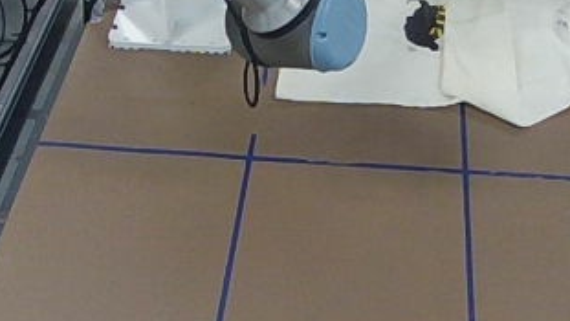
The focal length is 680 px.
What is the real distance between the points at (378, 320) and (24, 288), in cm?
57.9
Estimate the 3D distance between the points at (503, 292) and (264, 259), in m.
0.398
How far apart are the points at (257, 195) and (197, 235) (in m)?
0.129
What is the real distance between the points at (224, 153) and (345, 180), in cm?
23.4
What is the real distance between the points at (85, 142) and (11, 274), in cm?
28.2
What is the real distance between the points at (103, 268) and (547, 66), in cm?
94.4
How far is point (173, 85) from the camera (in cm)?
136.3
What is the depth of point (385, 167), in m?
1.247
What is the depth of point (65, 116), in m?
1.312
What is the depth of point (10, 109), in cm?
235.1
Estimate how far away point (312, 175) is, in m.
1.235
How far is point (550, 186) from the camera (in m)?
1.226
